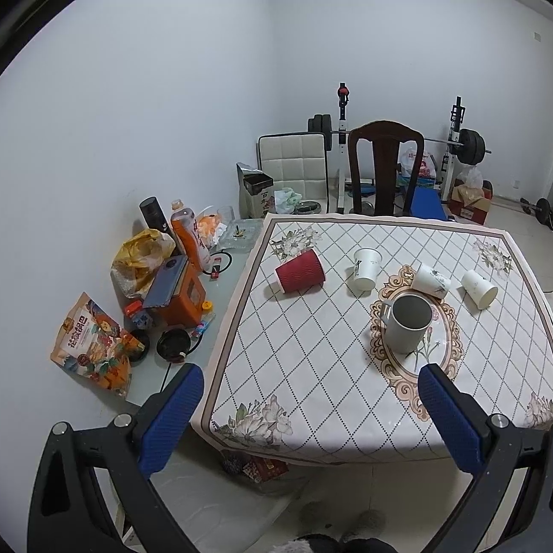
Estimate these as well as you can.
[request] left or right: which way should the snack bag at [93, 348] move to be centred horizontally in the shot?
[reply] right
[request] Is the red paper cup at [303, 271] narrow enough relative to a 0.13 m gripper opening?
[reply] Yes
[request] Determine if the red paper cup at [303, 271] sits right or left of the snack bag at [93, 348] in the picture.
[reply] right
